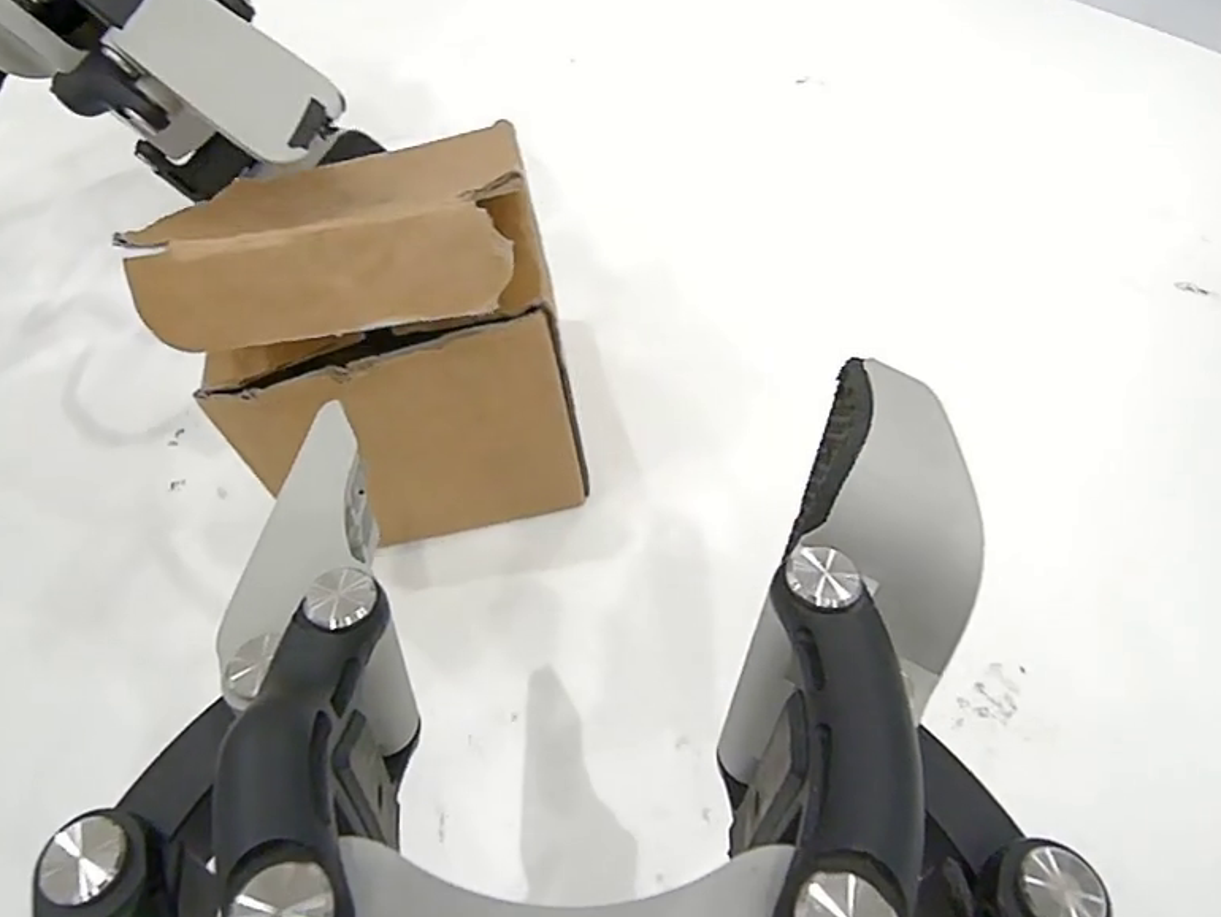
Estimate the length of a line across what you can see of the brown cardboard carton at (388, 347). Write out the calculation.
Physical size ~ 8.1 cm
Endpoints: (202, 389), (554, 311)
Size in pixels = sqrt((554 - 202)**2 + (389 - 311)**2) = 361 px
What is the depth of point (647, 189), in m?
0.319
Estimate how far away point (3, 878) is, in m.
0.191
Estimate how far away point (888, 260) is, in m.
0.281
